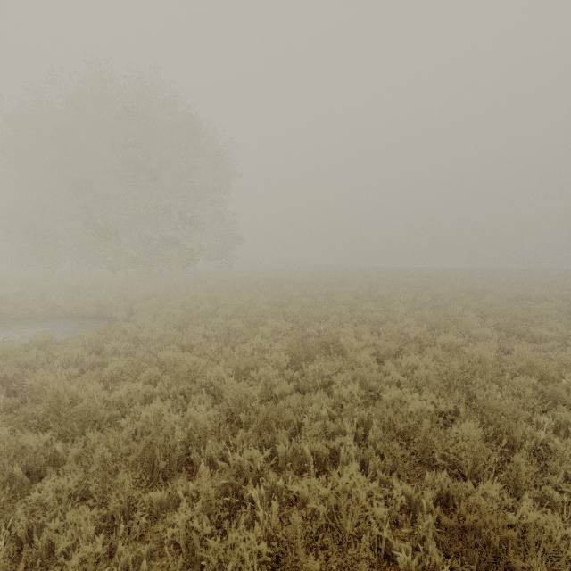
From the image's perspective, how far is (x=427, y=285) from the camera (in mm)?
20797

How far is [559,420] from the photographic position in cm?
464

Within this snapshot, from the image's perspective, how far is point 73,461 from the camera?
11.8 ft

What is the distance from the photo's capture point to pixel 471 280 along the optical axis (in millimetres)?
25031

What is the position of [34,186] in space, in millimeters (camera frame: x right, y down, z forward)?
(-22350, -8852, 25406)

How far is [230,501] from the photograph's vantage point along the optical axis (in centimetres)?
337

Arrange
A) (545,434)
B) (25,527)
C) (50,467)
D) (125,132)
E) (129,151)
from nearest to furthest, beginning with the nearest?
(25,527), (50,467), (545,434), (129,151), (125,132)

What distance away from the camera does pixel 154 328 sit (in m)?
9.58

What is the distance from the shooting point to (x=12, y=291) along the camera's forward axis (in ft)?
57.9

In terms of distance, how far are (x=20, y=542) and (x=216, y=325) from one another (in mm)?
7488

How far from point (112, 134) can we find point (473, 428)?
28513 mm

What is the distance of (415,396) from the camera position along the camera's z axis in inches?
192

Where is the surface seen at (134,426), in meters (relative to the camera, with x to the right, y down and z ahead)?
(-2.35, 2.19, 4.44)

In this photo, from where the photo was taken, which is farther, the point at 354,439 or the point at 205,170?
the point at 205,170

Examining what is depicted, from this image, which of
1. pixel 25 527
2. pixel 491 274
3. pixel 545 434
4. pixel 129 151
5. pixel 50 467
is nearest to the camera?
pixel 25 527

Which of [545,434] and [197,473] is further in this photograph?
[545,434]

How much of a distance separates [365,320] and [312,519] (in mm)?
8936

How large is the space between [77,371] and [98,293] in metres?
12.2

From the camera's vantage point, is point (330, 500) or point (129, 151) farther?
point (129, 151)

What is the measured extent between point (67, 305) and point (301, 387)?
1317 centimetres

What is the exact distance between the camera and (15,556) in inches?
109

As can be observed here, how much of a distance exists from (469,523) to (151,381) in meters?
5.86
